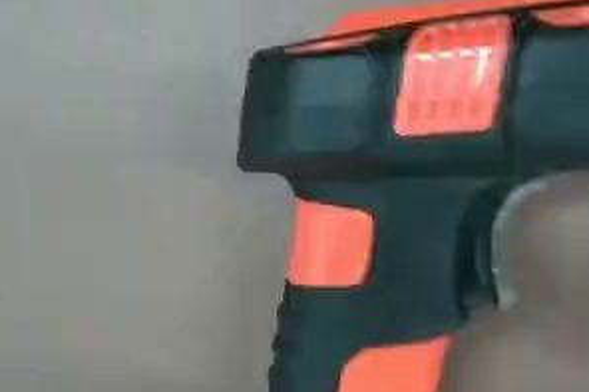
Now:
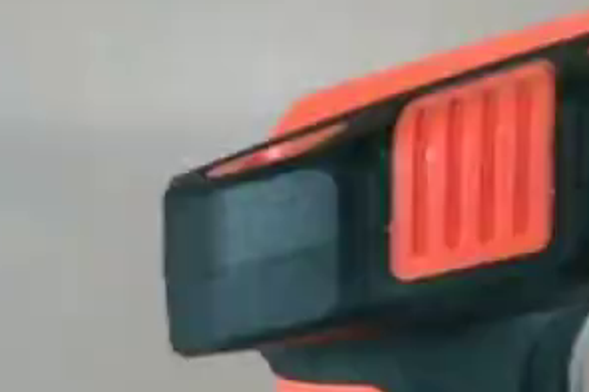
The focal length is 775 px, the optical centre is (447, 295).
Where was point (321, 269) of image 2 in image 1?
moved
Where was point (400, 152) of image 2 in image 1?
moved
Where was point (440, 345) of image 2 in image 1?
moved
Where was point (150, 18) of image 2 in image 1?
out of view
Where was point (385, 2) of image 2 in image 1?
out of view
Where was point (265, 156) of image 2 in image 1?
moved
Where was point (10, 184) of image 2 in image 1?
out of view
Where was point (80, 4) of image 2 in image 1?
out of view
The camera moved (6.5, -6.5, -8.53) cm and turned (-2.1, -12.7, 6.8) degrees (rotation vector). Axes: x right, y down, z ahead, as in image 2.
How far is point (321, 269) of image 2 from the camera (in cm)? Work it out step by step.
Same point in image 1: it moved, so can't triangulate
Depth by eye ~ 10.1 cm
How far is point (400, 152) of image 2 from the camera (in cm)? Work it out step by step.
Same point in image 1: it moved, so can't triangulate
Depth by eye ~ 9.6 cm
